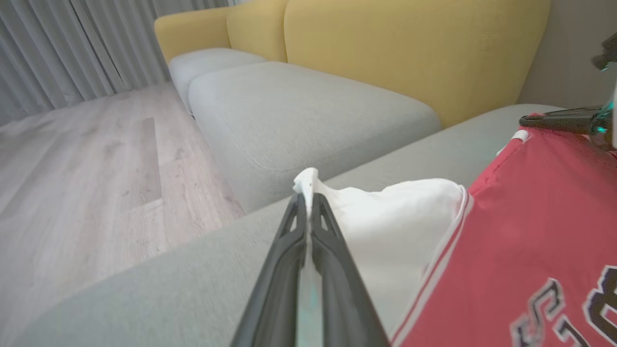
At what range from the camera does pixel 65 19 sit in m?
2.170

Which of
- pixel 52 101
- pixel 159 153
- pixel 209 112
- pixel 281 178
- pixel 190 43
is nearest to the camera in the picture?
pixel 281 178

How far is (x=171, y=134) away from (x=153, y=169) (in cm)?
43.8

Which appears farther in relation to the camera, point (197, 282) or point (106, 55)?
point (106, 55)

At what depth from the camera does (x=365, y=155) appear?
1.766 ft

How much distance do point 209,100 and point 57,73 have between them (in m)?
2.819

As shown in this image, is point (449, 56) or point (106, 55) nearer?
point (449, 56)

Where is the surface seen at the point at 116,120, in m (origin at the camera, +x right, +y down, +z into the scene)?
(-1.559, -0.516, 1.867)

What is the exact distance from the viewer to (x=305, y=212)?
92 mm

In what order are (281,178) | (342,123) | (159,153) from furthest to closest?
(159,153), (342,123), (281,178)

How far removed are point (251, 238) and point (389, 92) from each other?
2.157 feet

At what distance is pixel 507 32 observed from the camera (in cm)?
53.6

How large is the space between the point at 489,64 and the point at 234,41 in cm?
216.5

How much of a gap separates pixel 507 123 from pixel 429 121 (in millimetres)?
187

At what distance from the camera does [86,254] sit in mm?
766

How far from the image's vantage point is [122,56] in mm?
2552

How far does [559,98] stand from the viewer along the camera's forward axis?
0.669 meters

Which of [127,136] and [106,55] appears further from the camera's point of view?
[106,55]

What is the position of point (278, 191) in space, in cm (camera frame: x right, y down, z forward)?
(-6.0, 1.5, 47.9)

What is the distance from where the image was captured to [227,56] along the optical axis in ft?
5.386

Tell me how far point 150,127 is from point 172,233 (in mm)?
1213

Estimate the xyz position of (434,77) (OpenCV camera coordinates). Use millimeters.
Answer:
(368, -310, 675)

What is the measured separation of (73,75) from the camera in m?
2.408
